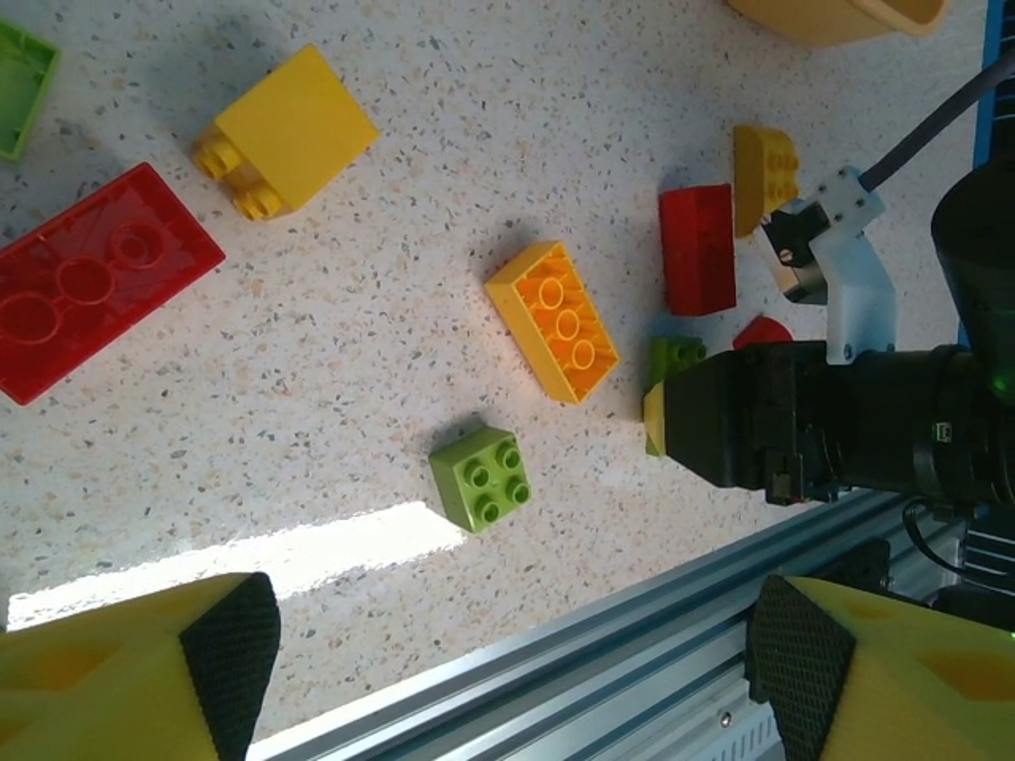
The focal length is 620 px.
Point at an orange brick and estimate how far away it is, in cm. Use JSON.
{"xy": [554, 322], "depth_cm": 25.6}
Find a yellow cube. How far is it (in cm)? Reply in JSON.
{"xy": [294, 127], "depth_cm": 17.7}
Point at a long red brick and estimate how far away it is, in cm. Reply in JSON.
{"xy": [95, 302], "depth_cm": 16.0}
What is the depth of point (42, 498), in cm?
17.6
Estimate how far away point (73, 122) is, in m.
0.171
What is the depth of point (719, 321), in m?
0.360
